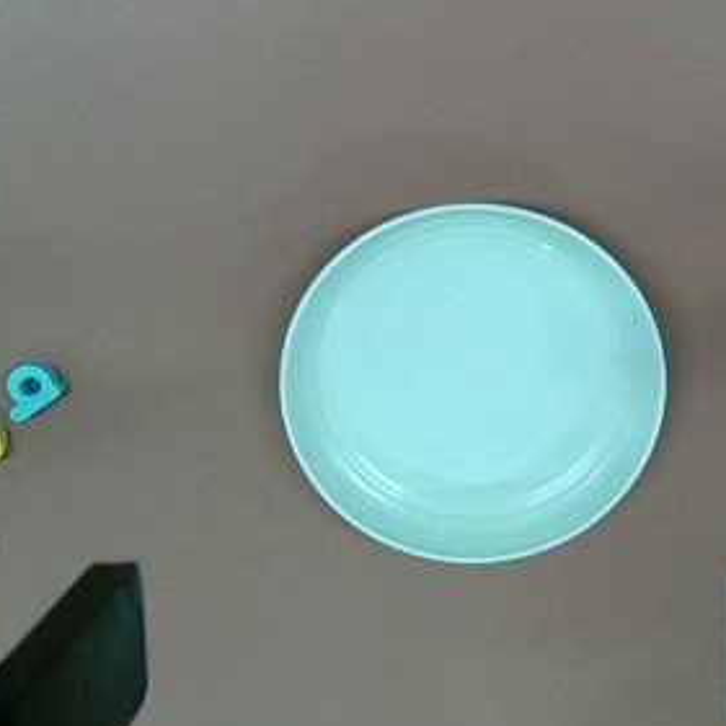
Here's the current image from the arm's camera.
### Judging by the image, how wide do you think the blue plate is? (in cm)
19.6 cm

### Camera distance of the blue plate? (in cm)
53.2 cm

